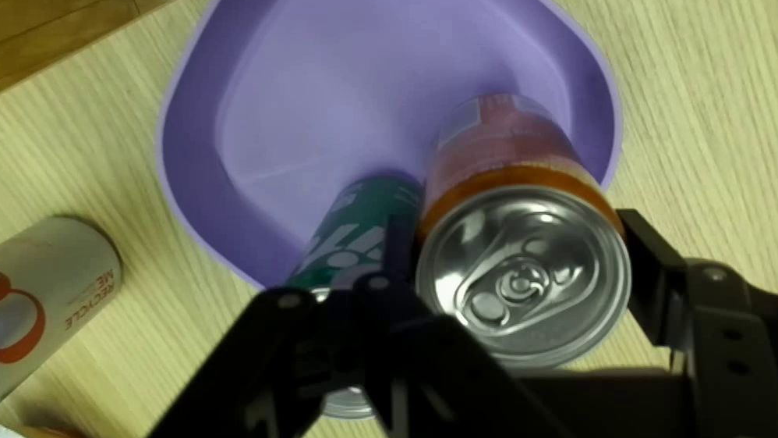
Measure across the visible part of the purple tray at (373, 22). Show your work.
True span ≈ 18.5 cm
Edges: (159, 136), (563, 13)
Apparent span = √((563 - 159)² + (136 - 13)²) = 422 px
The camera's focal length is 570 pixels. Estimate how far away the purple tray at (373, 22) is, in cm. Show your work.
Depth = focal length × true span / apparent span = 570 × 18.5 / 422 = 25.0 cm
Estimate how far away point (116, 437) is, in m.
0.352
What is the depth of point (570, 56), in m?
0.243
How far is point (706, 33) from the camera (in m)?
0.251
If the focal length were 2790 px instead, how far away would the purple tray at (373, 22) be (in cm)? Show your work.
Depth = focal length × true span / apparent span = 2790 × 18.5 / 422 = 122.3 cm
